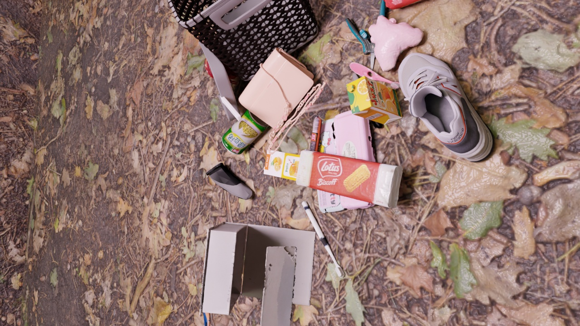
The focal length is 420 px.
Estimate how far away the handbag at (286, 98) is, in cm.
89.9
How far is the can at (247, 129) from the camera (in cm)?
104.6
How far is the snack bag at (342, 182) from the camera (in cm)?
80.4
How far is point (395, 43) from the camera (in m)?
0.769
